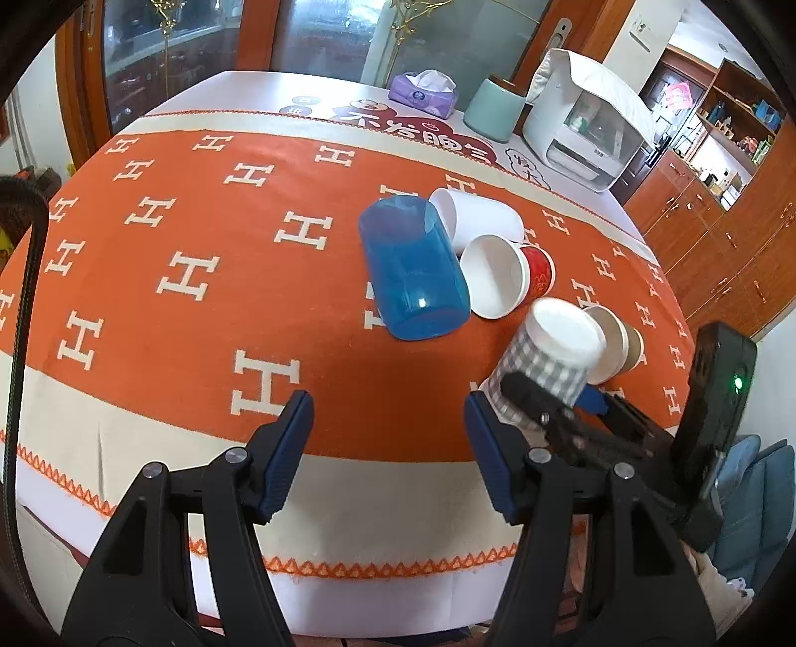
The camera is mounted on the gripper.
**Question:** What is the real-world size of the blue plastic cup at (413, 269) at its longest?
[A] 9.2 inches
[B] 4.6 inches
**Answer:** B

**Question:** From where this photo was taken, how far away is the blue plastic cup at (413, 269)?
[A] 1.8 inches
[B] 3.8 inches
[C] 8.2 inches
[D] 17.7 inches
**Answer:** C

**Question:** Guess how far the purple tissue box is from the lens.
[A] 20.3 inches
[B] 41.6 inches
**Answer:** A

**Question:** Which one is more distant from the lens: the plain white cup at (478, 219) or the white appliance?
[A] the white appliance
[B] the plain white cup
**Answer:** A

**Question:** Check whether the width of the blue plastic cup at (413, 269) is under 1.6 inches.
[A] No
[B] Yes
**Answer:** A

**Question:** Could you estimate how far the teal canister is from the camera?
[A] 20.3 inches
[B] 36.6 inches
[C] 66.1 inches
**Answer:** A

